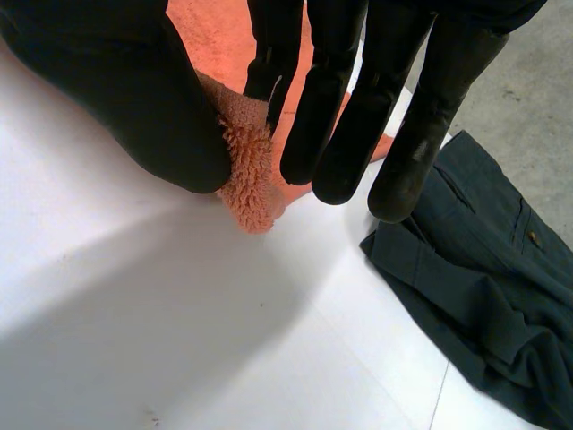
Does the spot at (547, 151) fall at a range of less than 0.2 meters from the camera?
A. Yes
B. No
B
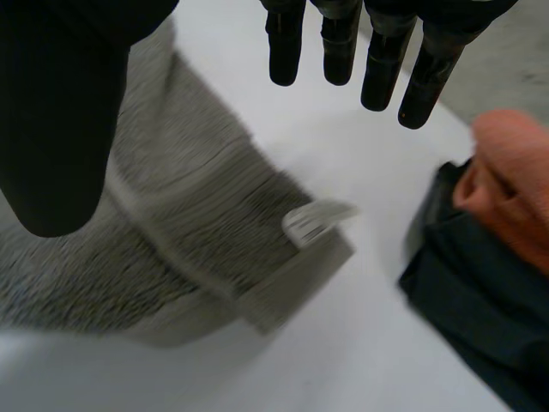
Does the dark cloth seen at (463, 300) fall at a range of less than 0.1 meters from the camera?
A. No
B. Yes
A
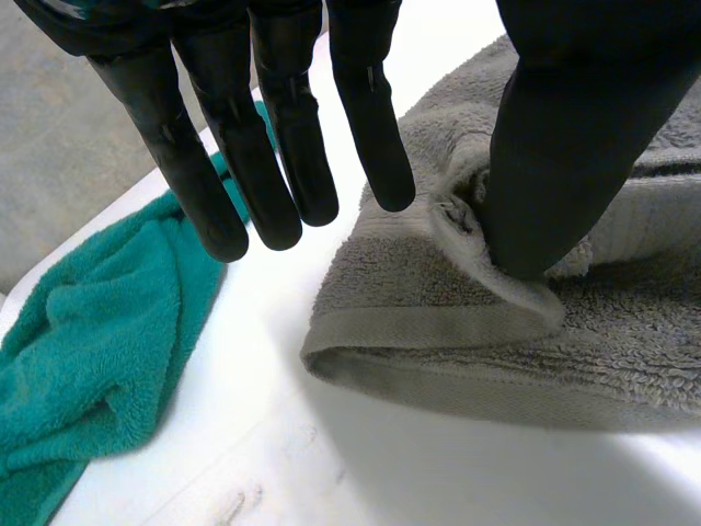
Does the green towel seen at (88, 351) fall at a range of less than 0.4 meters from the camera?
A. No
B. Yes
B
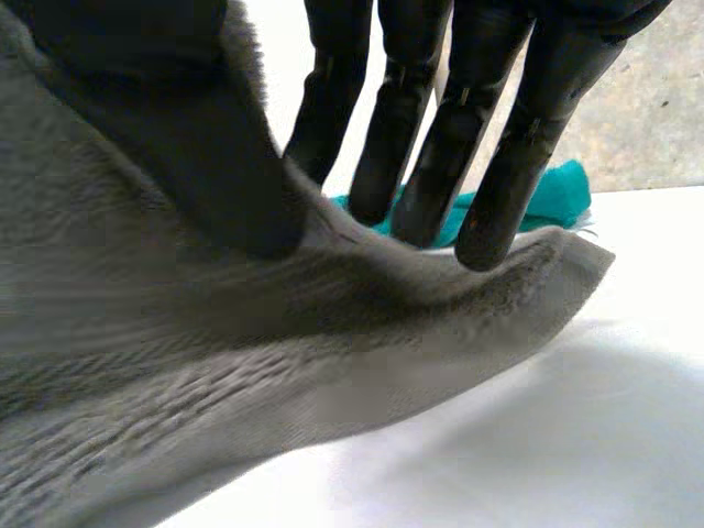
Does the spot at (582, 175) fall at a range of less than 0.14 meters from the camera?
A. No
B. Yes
A
